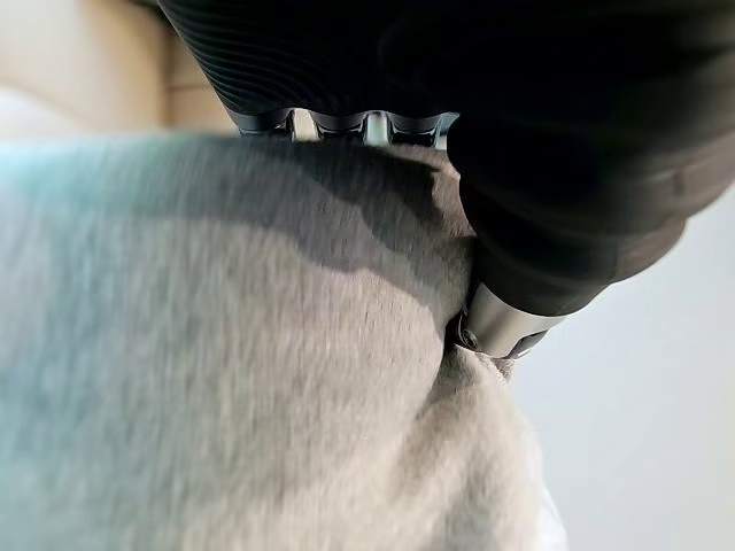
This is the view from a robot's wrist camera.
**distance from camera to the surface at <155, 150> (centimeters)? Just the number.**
8.0

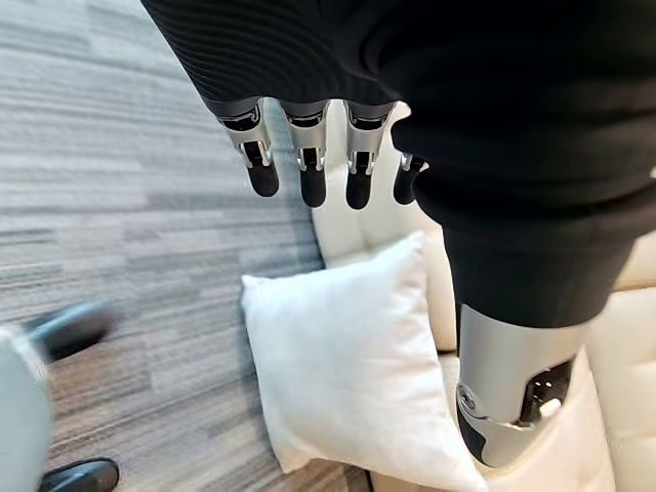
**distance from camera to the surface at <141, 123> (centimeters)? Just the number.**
61.6

